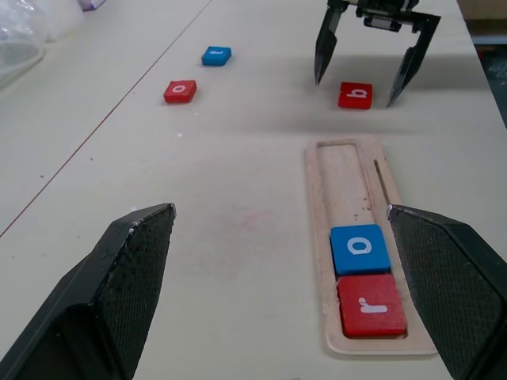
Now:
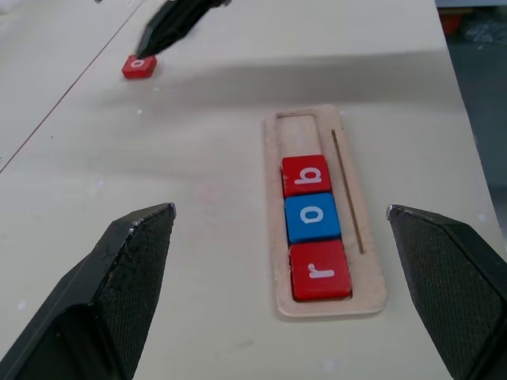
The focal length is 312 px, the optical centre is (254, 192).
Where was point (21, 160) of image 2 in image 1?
[64, 177]
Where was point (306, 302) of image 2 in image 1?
[358, 338]
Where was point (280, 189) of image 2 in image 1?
[324, 218]
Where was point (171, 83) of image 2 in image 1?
[210, 109]
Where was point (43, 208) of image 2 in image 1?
[83, 226]
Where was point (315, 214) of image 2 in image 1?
[363, 245]
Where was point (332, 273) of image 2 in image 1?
[385, 309]
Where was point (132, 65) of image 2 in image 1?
[174, 90]
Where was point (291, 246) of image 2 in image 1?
[339, 278]
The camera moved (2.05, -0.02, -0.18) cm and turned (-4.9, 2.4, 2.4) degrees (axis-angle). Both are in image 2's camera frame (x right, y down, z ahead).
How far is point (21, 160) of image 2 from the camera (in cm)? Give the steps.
Same point in image 1: (64, 177)
Lens distortion: too large to triangulate
Depth by eye ≈ 25.3 cm
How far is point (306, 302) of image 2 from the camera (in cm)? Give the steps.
Same point in image 1: (358, 338)
Lens distortion: small
Without the rotation = (358, 338) rotated by (4.9, -2.4, -2.4) degrees = (346, 301)
Disparity in x = 346 - 306 = 40 px
Pixels from centre = 346 - 254 = 92 px
Depth = (focal length * move right - pixels from centre * move ahead) / disparity = (312 * 2.05 - 92 * (-0.18)) / 40 = (639.6 - (-16.56)) / 40 = 656.16 / 40 = 16.4 cm
